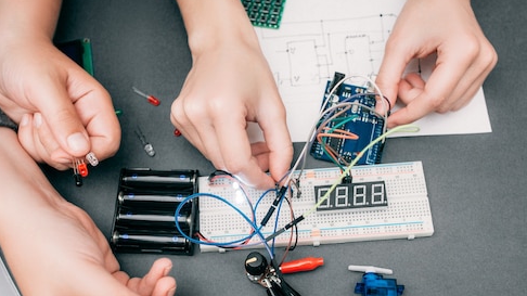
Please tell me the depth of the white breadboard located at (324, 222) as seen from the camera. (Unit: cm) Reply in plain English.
The camera sees the white breadboard located at (324, 222) at a depth of 45.1 centimeters.
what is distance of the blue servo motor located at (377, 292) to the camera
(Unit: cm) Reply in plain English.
The estimated depth of the blue servo motor located at (377, 292) from the camera is 42.5 centimeters.
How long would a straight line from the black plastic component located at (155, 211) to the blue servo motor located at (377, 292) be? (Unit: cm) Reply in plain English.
The black plastic component located at (155, 211) and the blue servo motor located at (377, 292) sit about 16.4 centimeters from each other.
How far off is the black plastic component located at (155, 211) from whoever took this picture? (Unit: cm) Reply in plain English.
In this image, the depth of the black plastic component located at (155, 211) is roughly 46.1 centimeters.
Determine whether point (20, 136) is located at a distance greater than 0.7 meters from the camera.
No.
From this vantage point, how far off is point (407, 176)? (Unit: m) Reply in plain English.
The estimated depth of point (407, 176) from the camera is 0.459 meters.
